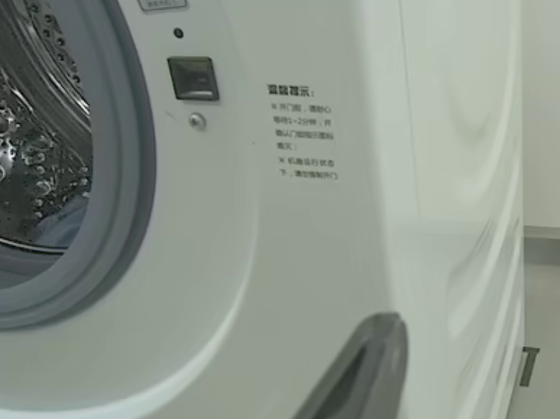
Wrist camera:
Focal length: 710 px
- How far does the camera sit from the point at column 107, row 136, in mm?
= 424
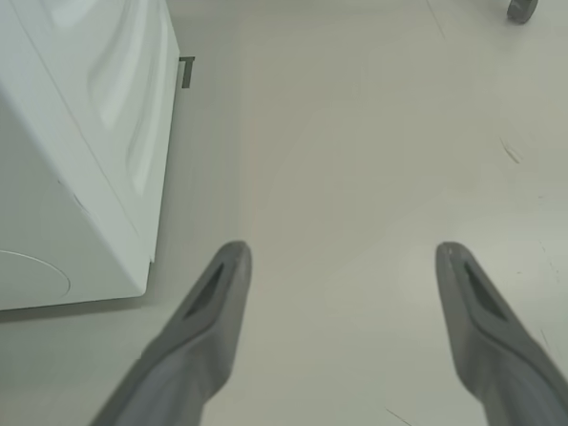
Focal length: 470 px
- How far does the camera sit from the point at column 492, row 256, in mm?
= 536
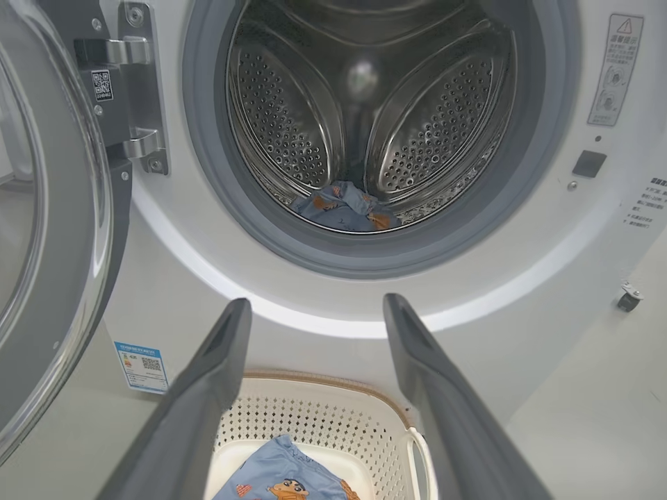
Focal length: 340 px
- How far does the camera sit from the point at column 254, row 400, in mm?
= 456
